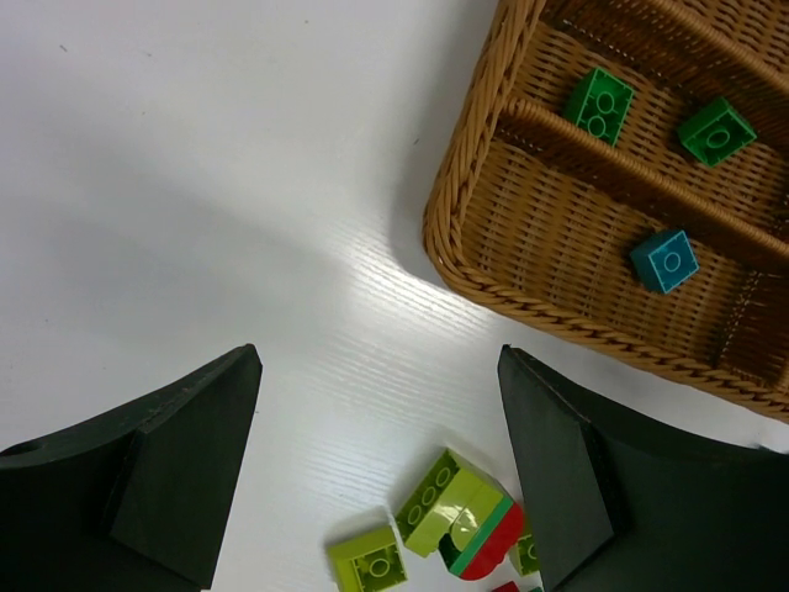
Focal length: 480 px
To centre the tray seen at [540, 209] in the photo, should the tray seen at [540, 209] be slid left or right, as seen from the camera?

left

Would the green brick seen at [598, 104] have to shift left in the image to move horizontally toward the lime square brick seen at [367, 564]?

yes

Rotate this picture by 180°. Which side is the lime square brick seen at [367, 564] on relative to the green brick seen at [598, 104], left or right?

right

